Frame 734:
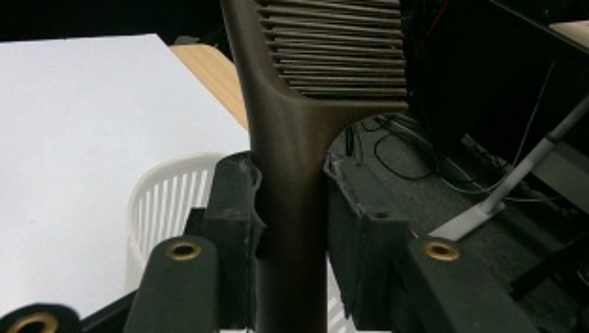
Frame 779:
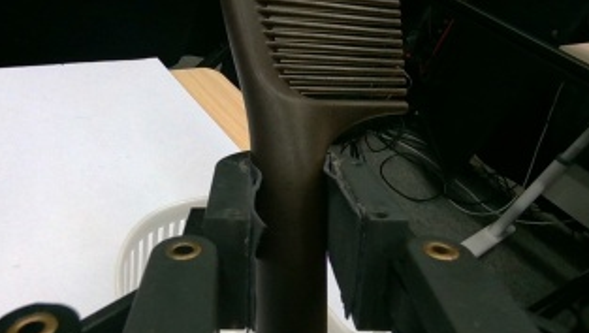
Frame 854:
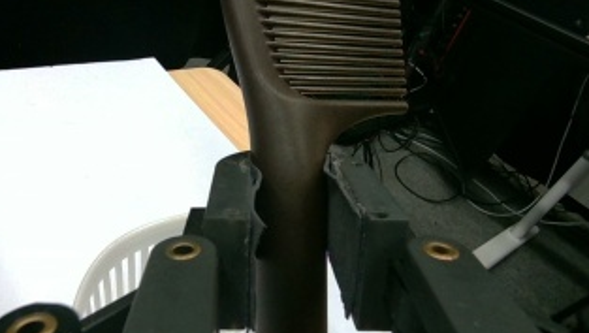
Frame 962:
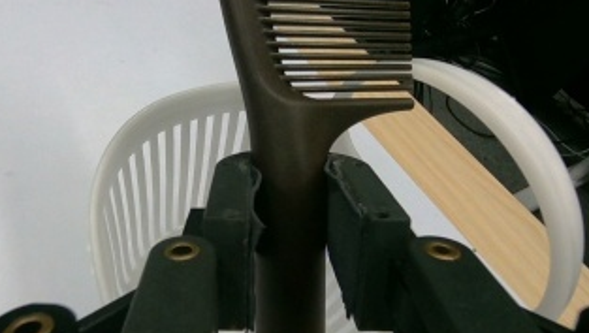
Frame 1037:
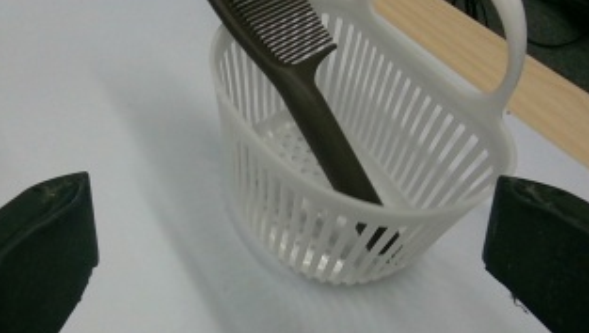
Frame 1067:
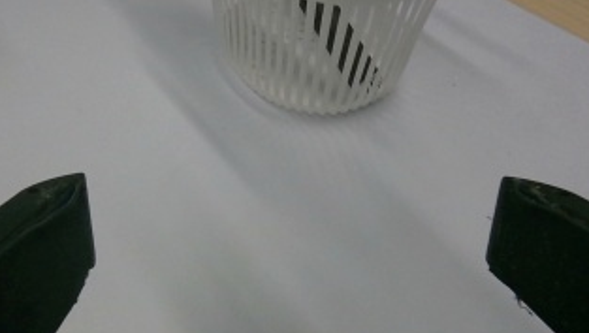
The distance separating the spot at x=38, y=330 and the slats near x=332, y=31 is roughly 17 cm.
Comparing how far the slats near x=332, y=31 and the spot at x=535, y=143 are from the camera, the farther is the spot at x=535, y=143.
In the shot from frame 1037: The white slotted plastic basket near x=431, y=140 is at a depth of 20 cm.
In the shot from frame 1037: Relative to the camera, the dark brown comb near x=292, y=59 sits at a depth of 19 cm.
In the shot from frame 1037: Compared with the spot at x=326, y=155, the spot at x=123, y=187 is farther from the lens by 6 cm.
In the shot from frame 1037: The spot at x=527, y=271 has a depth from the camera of 9 cm.
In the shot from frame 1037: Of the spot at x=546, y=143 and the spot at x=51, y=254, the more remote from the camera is the spot at x=546, y=143.
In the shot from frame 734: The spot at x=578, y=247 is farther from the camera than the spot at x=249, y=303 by 87 cm.
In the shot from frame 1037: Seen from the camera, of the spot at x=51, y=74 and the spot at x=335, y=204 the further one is the spot at x=51, y=74.
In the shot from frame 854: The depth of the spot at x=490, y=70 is 154 cm.
